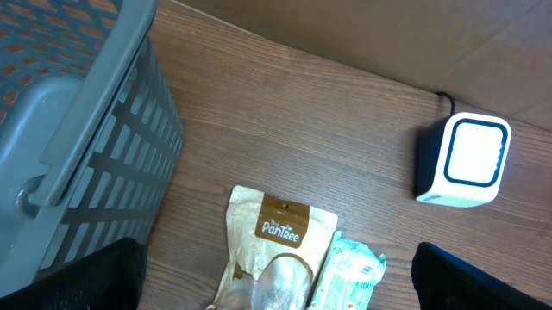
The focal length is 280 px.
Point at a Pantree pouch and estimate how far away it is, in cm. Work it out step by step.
Position in the image: (280, 229)
Edge pixels: (228, 248), (317, 272)
Span in the image = sqrt((317 - 228)**2 + (272 - 248)**2) = 92 px
Real span ~ 12.2 cm
Depth = focal length * real span / span in the image = 280 * 12.2 / 92 = 37.1 cm
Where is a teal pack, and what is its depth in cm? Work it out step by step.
Position in the image: (354, 269)
Edge pixels: (321, 269), (372, 288)
Span in the image = sqrt((372 - 321)**2 + (288 - 269)**2) = 54 px
Real span ~ 7.5 cm
Depth = focal length * real span / span in the image = 280 * 7.5 / 54 = 38.9 cm
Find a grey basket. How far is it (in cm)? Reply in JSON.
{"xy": [92, 129], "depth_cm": 14.9}
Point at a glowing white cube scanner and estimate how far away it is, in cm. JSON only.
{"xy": [464, 145], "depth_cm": 35.9}
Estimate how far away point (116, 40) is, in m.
0.158
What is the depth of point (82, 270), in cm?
6.9
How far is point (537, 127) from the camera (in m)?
0.458
